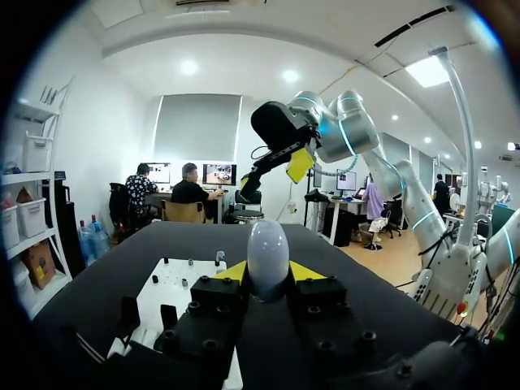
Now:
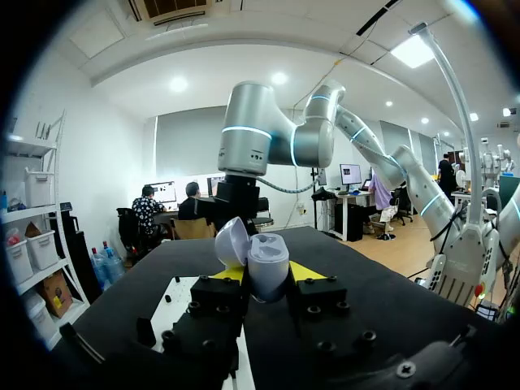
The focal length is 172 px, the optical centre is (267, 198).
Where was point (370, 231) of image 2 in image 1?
[358, 240]
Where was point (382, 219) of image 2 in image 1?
[371, 229]
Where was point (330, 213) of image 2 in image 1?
[320, 215]
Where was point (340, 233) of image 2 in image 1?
[328, 237]
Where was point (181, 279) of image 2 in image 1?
[170, 260]
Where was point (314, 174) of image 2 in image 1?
[310, 175]
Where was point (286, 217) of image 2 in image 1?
[276, 213]
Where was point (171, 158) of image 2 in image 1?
[171, 140]
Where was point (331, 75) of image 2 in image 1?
[342, 81]
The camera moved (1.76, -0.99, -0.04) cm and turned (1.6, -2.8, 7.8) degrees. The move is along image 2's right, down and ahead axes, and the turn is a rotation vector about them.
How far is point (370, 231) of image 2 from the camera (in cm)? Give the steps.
Match in image 1: (358, 240)
Lens distortion: too large to triangulate
Estimated depth ≈ 248.0 cm
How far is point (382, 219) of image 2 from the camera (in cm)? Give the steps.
Match in image 1: (371, 229)
Lens distortion: too large to triangulate
Estimated depth ≈ 209.0 cm
